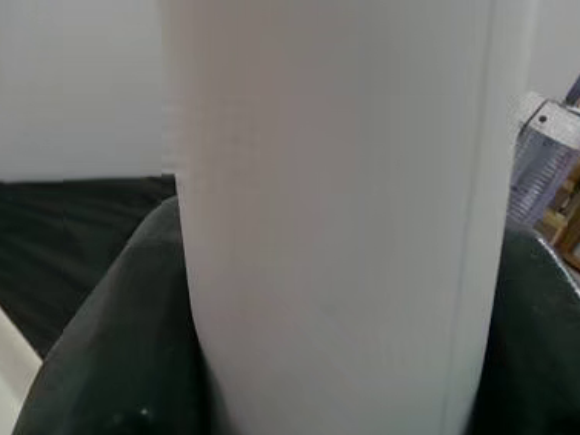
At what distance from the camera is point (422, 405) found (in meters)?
0.06

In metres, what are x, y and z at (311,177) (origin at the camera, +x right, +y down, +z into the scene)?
(0.002, -0.003, 0.054)

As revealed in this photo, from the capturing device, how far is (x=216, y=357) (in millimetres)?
62

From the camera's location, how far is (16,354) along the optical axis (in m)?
0.41

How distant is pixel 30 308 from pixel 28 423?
0.47m

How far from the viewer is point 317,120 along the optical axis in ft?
0.18

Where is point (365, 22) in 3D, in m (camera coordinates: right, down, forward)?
(0.007, -0.018, 0.056)

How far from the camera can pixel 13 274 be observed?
1.676 ft

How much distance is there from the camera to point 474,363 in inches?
2.46

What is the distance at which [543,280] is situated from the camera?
6.7cm

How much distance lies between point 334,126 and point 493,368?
1.14 inches

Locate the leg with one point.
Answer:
(337, 108)

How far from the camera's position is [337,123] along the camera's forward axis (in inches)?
2.12

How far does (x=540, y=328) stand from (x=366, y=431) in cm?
1.9

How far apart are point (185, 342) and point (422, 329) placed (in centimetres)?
2.2
